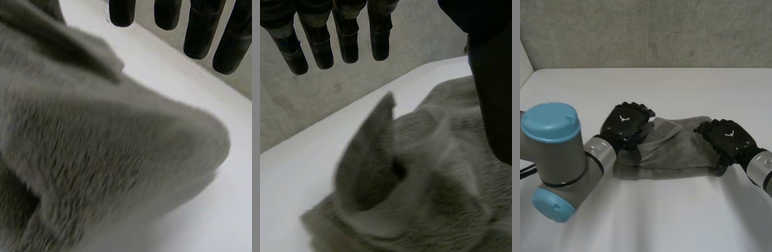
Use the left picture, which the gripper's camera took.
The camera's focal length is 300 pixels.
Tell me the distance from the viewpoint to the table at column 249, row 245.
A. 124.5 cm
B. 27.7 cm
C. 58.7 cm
B. 27.7 cm
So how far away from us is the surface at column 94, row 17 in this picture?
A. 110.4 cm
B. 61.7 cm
B. 61.7 cm
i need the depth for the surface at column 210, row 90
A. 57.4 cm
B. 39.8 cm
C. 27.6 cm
A. 57.4 cm
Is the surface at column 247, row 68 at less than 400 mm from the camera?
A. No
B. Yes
A. No
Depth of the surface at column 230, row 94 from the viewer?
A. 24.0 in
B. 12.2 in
A. 24.0 in
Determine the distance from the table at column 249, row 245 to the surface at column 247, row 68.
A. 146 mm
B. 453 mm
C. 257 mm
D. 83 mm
B. 453 mm
